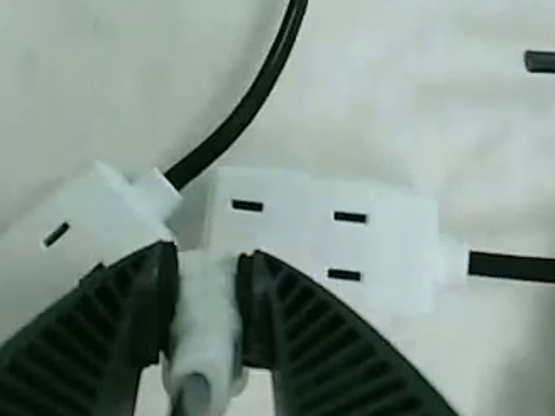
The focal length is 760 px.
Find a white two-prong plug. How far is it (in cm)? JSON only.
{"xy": [205, 342], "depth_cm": 11.8}
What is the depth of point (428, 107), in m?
0.182
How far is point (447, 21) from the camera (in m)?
0.184
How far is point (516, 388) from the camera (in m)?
0.170
